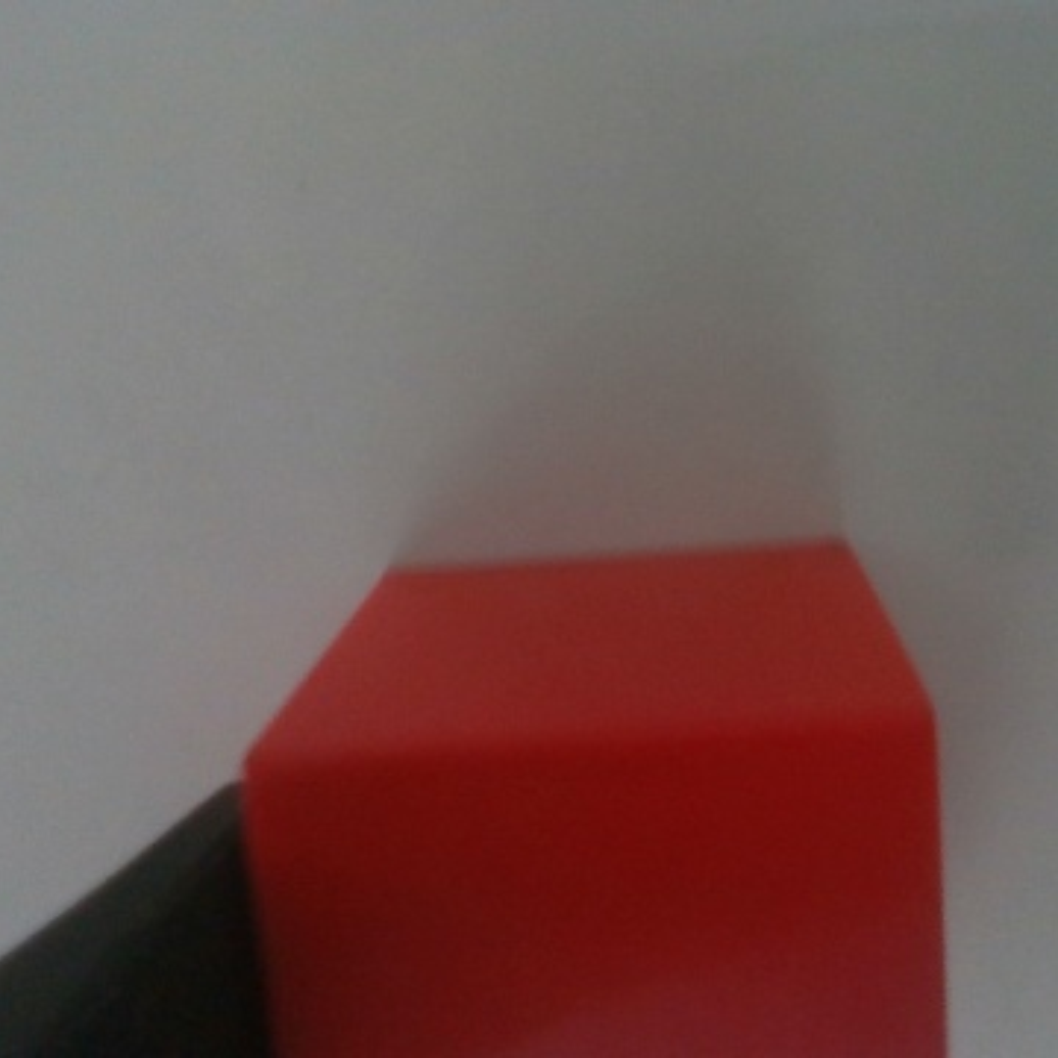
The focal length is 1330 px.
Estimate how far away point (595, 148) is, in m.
0.14
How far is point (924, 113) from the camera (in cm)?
14.3
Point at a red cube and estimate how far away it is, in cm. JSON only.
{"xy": [598, 794], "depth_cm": 10.1}
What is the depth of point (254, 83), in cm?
14.1
